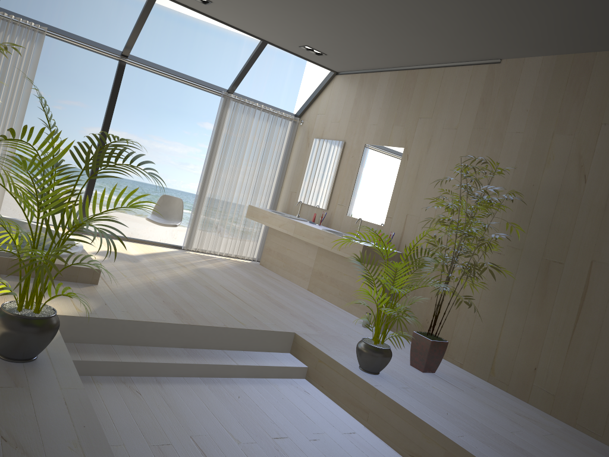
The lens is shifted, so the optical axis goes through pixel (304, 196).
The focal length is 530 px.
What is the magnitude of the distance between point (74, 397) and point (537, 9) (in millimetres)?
3674

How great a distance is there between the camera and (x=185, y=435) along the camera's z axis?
2740 mm

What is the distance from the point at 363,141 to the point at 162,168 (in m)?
11.5

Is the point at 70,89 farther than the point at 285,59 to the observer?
No

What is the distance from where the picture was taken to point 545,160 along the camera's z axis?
428 centimetres

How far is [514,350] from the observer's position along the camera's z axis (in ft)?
13.6

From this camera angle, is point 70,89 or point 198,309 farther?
point 70,89

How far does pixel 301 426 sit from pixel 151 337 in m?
1.18

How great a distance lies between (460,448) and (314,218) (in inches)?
150

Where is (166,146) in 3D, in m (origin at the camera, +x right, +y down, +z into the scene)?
(-4.31, -1.59, 16.50)

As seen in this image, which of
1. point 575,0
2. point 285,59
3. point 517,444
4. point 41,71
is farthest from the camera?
point 285,59

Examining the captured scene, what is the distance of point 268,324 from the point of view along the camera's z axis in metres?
4.31

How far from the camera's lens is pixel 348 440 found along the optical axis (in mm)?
3178

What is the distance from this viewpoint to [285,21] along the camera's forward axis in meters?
5.38

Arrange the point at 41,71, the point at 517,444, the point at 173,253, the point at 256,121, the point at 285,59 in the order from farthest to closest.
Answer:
the point at 285,59, the point at 41,71, the point at 256,121, the point at 173,253, the point at 517,444

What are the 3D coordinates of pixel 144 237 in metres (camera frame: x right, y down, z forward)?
(-5.03, 1.28, 16.52)

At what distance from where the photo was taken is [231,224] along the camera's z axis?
700cm

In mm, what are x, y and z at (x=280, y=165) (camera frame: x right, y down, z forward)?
(-333, -431, 7289)

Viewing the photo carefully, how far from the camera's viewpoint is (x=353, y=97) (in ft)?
21.4

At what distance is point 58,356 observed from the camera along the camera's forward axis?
266 cm

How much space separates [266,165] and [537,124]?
12.3 ft

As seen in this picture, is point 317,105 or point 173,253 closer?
point 173,253

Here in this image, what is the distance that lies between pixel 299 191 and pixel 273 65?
11060 mm
